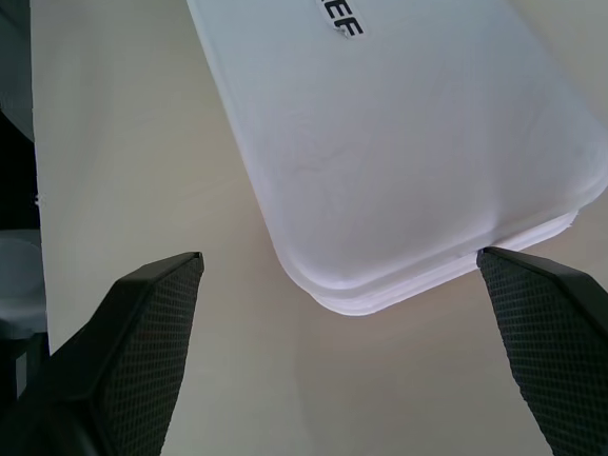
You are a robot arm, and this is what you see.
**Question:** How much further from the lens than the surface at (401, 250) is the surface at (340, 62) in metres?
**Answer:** Something like 0.023 m.

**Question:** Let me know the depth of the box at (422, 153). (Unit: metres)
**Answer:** Somewhere near 0.106 m.

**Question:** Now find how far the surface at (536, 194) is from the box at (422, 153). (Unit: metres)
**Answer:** 0.029 m

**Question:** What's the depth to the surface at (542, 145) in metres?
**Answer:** 0.102 m.

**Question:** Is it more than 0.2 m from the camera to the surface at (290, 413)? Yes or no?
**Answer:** no

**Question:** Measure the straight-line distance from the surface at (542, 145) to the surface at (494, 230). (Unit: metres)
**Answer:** roughly 0.026 m

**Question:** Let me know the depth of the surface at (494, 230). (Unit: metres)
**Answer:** The depth is 0.098 m.

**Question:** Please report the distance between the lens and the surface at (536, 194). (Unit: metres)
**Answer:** I'd estimate 0.098 m.

